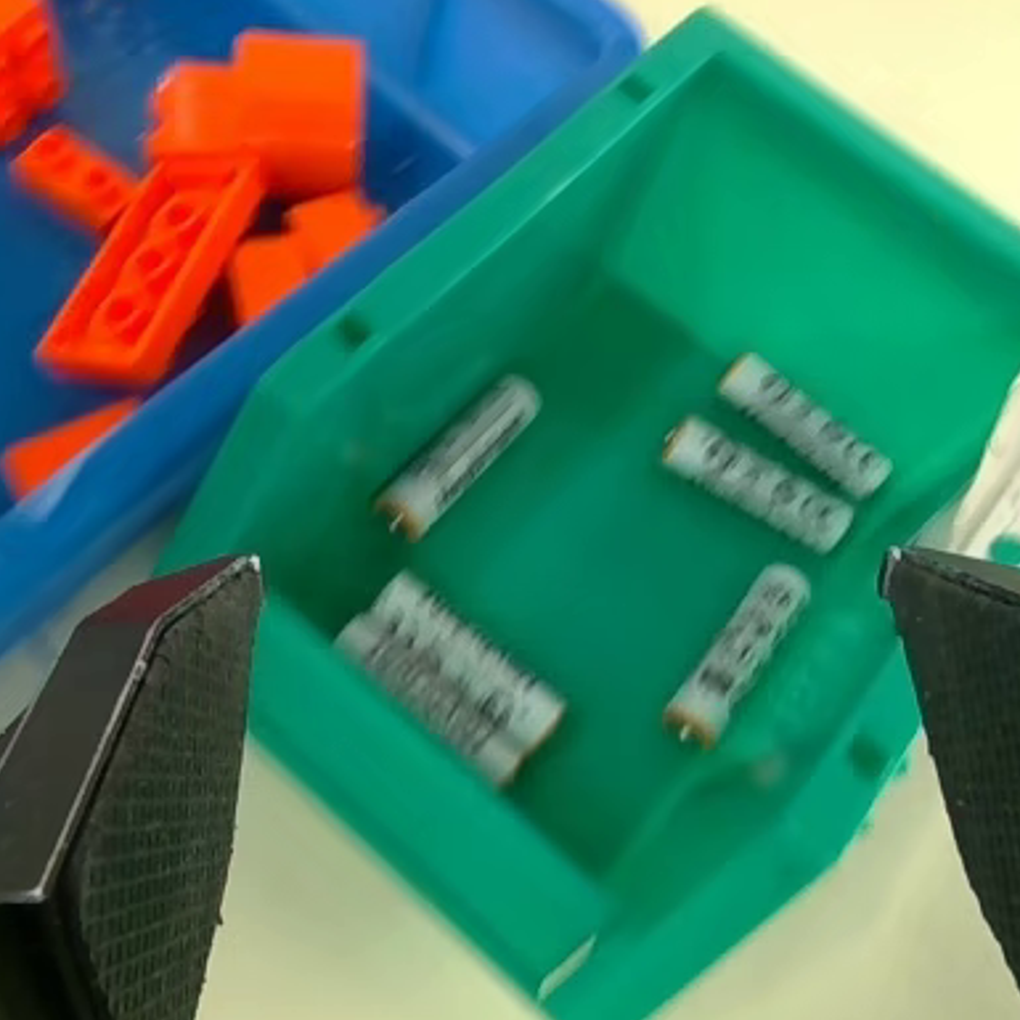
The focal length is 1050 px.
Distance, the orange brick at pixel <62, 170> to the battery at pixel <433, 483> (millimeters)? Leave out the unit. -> 126
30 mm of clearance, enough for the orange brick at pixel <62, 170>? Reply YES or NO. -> YES.
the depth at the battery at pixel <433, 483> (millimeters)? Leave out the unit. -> 252
